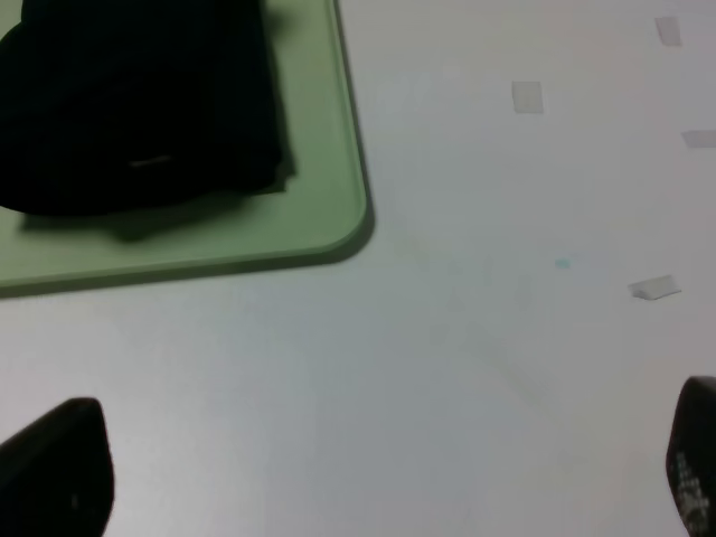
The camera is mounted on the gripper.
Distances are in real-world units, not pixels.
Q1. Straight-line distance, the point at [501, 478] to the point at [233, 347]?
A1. 162 mm.

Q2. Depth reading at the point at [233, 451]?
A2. 356 mm.

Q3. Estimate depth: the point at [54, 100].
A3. 348 mm.

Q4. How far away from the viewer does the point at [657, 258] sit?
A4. 416 mm.

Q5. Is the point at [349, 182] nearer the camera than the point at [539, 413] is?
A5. No.

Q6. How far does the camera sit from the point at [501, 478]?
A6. 351 mm.

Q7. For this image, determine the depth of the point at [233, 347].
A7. 385 mm.

